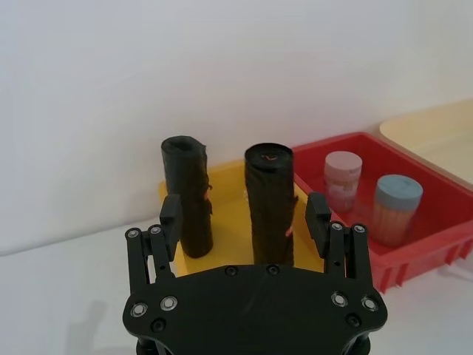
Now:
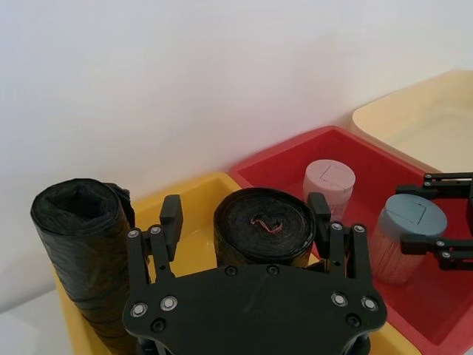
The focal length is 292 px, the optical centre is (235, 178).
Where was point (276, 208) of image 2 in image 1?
[276, 151]
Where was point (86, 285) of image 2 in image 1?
[180, 190]
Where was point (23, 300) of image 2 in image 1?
[139, 219]
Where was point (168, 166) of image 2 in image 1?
[231, 146]
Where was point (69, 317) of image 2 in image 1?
hidden
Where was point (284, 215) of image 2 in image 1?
[279, 154]
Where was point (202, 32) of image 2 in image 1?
[257, 63]
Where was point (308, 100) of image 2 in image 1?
[339, 110]
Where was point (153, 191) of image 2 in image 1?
[220, 162]
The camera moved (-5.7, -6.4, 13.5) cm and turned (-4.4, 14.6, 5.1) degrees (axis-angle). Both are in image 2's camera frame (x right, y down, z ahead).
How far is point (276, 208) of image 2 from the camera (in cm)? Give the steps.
Same point in image 1: (276, 151)
Lens distortion: small
With the camera's turn undone = (276, 151) rotated by (4.4, -14.6, -5.1) degrees = (198, 128)
Disparity in y = 128 - 208 = -80 px
Pixels from centre = 128 - 178 = -50 px
Depth = (focal length * move down - pixels from centre * move ahead) / disparity = (292 * (-6.4) - (-50) * 13.5) / (-80) = (-1868.8 - (-675)) / (-80) = -1193.8 / (-80) = 14.9 cm
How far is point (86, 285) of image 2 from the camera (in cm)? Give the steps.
Same point in image 1: (180, 190)
Lens distortion: small
With the camera's turn undone = (180, 190) rotated by (4.4, -14.6, -5.1) degrees = (98, 176)
Disparity in y = 176 - 285 = -109 px
Pixels from centre = 176 - 178 = -2 px
Depth = (focal length * move down - pixels from centre * move ahead) / disparity = (292 * (-6.4) - (-2) * 13.5) / (-109) = (-1868.8 - (-27)) / (-109) = -1841.8 / (-109) = 16.9 cm
